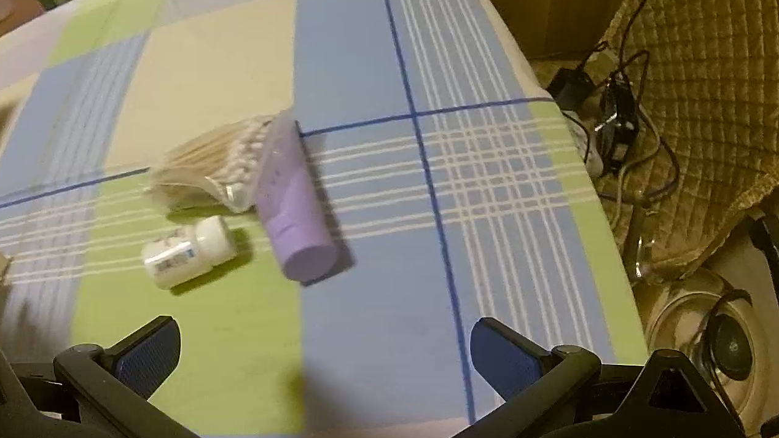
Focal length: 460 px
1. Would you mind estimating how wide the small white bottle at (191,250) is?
approximately 2.7cm
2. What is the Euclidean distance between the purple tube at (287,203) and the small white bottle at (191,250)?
approximately 5.6cm
